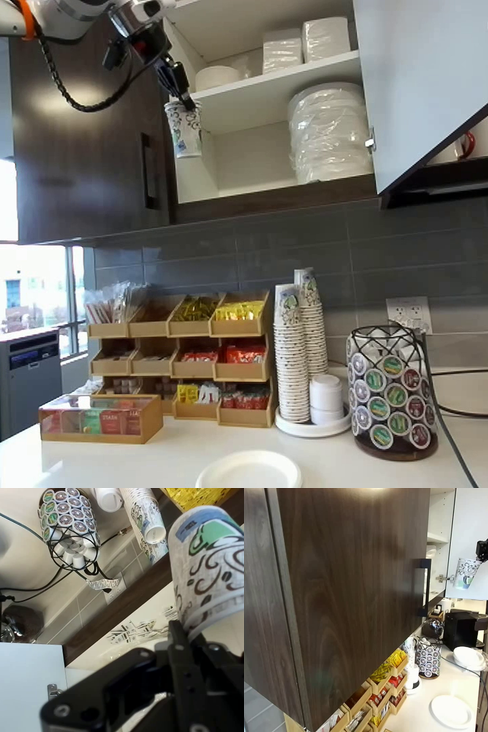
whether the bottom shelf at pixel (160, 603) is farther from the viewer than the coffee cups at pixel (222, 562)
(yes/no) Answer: Yes
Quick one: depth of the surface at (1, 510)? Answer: 92.9 centimetres
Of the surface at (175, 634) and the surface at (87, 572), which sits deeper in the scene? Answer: The surface at (87, 572)
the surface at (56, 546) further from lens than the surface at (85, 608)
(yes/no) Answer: No
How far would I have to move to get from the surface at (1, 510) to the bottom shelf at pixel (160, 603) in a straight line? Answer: 77.1 centimetres
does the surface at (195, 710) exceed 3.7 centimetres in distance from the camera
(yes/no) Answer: Yes
